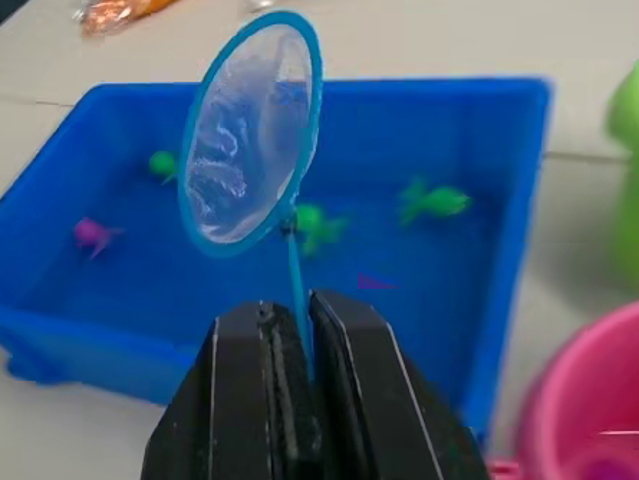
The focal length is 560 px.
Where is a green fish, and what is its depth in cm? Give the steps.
Pixel: (442, 203)
Edges: (402, 203), (460, 192)
Span in the image = sqrt((460 - 402)^2 + (203 - 192)^2) = 59 px
Physical span ≈ 3.2 cm
Depth = focal length * physical span / span in the image = 560 * 3.2 / 59 = 30.4 cm
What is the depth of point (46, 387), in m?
0.327
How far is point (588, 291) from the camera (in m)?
0.264
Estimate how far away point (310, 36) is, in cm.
17.1
